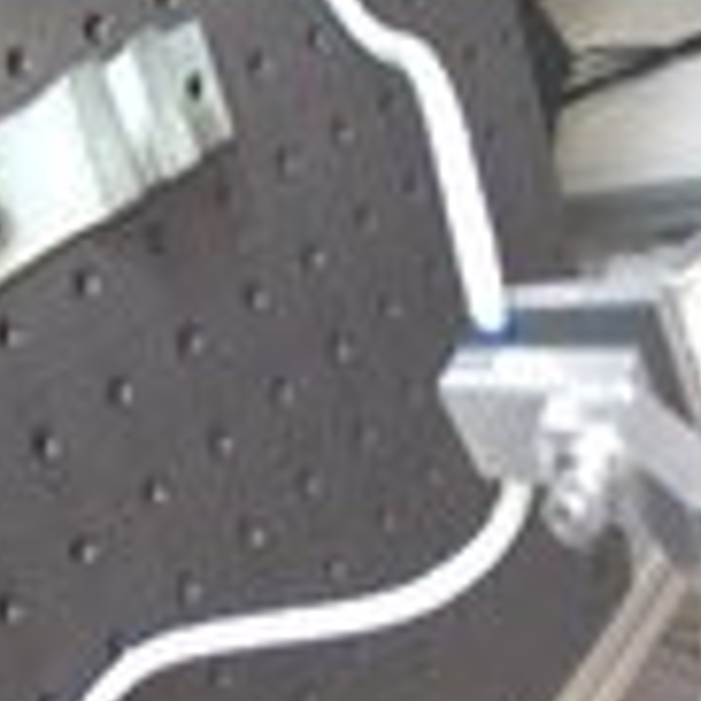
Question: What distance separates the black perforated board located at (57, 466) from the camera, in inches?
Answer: 8.3

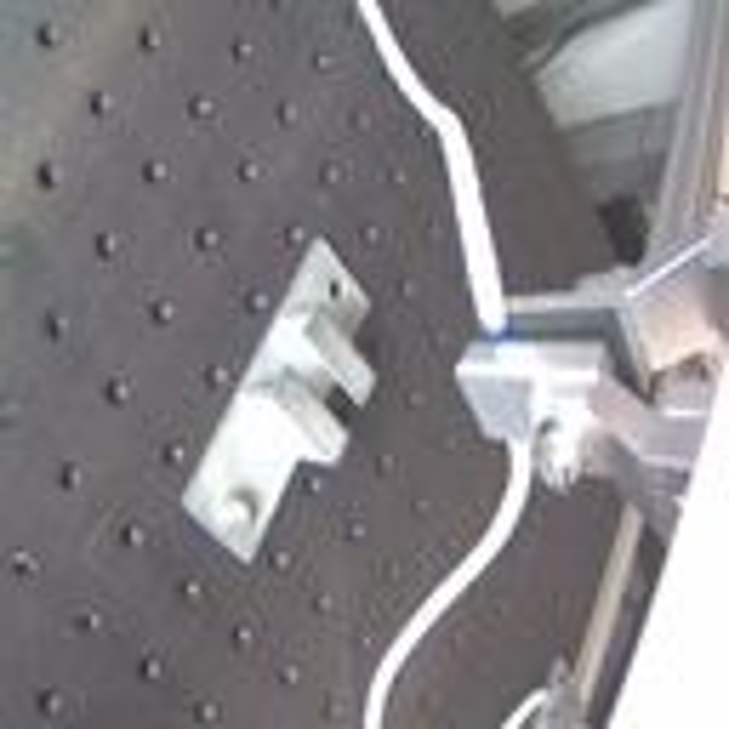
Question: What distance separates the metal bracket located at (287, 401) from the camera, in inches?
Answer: 7.2

